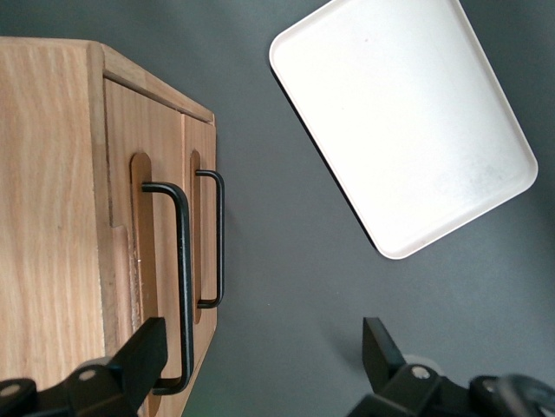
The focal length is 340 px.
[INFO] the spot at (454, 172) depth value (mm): 510
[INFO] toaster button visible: No.
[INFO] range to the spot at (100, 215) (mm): 194
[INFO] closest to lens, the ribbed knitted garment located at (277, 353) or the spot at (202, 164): Not in the image.
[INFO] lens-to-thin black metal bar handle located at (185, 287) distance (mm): 256
